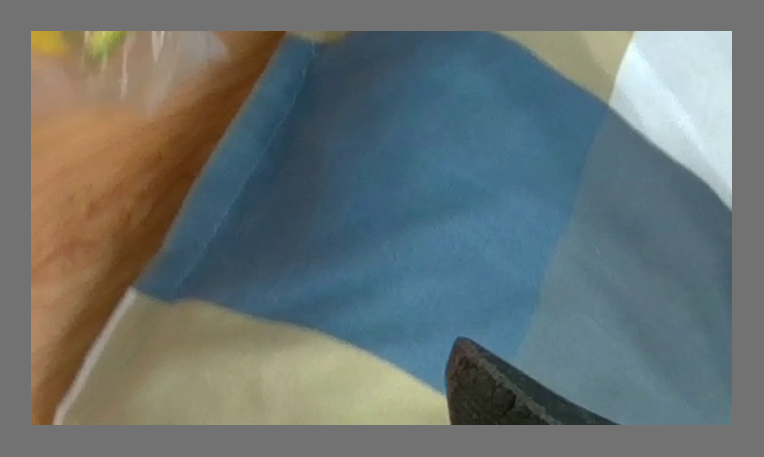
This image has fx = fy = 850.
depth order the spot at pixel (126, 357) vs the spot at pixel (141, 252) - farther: The spot at pixel (141, 252).
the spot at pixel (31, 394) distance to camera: 36.8 centimeters.
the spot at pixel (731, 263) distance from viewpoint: 41.9 centimeters.
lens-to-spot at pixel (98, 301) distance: 39.7 centimeters.
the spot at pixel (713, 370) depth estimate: 39.2 centimeters.
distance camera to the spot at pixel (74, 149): 40.6 centimeters.
